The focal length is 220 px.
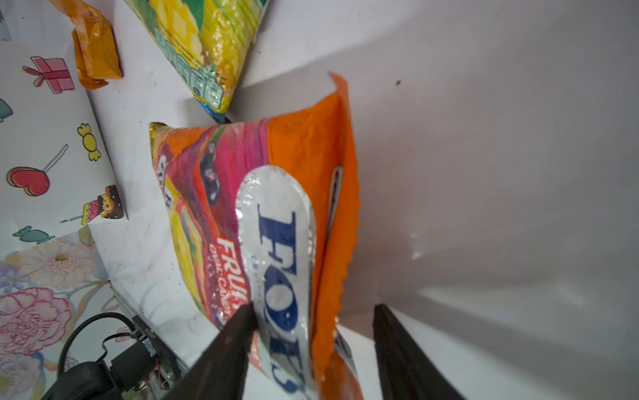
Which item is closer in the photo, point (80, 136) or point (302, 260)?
point (302, 260)

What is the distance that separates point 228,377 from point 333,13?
0.390 ft

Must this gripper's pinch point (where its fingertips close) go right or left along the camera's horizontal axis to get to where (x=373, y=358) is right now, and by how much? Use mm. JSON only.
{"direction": "right", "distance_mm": 32}

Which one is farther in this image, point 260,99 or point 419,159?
point 260,99

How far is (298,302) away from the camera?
2.79 inches

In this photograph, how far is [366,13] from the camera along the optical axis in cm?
7.2

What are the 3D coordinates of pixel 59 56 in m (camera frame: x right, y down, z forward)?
(-0.261, -0.130, 0.230)

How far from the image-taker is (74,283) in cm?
60.0

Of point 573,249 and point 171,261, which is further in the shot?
point 171,261

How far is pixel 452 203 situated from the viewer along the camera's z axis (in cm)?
7.5

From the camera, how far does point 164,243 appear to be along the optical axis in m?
0.260

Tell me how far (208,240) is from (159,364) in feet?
1.779

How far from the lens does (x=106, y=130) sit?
0.868ft

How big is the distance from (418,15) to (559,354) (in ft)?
0.351

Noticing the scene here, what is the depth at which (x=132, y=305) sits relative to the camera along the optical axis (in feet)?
1.659

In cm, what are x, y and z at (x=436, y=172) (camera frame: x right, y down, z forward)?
(4.2, -0.6, 7.5)

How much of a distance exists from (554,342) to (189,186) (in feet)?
0.464

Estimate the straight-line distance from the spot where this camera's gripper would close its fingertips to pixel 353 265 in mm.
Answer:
30

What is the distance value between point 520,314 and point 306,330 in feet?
0.233

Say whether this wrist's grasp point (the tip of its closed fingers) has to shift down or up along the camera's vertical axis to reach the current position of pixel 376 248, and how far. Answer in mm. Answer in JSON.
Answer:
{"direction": "up", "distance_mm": 28}

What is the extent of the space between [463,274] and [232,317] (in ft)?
0.284

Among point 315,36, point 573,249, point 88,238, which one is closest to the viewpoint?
point 573,249

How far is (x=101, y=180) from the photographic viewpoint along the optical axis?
26.8 cm

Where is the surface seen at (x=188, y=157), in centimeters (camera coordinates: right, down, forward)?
(-5.6, -1.4, 10.0)

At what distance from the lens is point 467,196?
0.072 m

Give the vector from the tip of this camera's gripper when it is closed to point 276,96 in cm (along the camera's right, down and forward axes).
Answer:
(-1.8, -9.3, 1.1)

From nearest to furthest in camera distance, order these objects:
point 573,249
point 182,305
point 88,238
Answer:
point 573,249
point 182,305
point 88,238
